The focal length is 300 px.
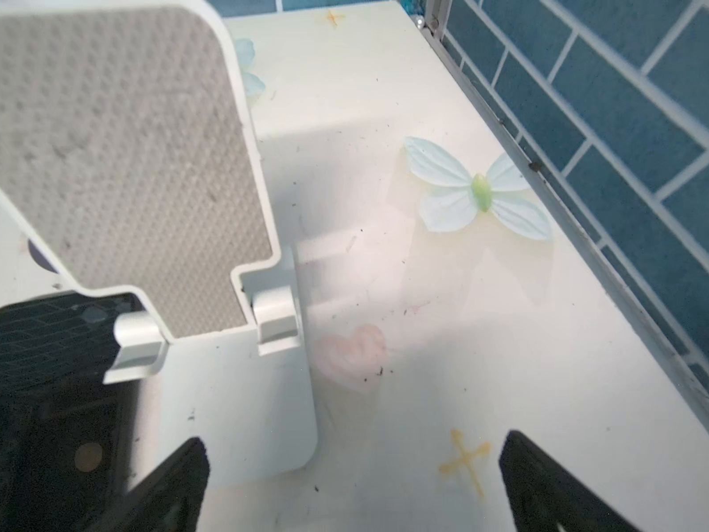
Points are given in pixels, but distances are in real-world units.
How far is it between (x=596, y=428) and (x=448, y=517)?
85mm

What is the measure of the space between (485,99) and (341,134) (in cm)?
21.9

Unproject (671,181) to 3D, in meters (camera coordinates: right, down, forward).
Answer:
(0.207, -0.051, 0.204)

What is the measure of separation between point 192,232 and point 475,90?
37.7 cm

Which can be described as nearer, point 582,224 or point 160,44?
point 160,44

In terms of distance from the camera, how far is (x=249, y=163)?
0.083 metres

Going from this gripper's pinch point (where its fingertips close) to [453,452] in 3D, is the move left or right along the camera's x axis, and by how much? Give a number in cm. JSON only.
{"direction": "right", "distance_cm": 4.7}

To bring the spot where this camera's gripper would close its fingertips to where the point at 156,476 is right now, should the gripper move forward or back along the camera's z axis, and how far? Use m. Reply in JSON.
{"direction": "back", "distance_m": 0.021}

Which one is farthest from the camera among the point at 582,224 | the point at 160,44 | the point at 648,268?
the point at 582,224

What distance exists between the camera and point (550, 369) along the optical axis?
159mm

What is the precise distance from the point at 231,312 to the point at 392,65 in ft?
0.884

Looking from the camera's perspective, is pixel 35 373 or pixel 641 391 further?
pixel 641 391

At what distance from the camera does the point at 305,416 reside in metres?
0.137

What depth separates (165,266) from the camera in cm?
9.5

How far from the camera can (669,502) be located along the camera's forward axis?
0.439 feet

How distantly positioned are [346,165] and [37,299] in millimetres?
193

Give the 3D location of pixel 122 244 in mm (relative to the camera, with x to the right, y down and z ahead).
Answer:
(-70, -6, 88)

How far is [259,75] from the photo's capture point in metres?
0.264

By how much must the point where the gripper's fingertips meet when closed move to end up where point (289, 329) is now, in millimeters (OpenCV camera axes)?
(-24, -30, 24)

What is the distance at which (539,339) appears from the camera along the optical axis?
0.546 ft

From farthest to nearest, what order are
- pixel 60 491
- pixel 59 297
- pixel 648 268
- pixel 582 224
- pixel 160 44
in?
pixel 582 224 > pixel 648 268 > pixel 59 297 > pixel 60 491 > pixel 160 44

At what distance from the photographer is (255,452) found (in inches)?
5.02

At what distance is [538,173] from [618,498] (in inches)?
10.11

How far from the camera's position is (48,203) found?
0.077m

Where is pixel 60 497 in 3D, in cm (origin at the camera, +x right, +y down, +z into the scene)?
(-11.8, 8.6, 11.3)

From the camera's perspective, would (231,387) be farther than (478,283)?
No

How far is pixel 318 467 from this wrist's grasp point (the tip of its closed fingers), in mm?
47
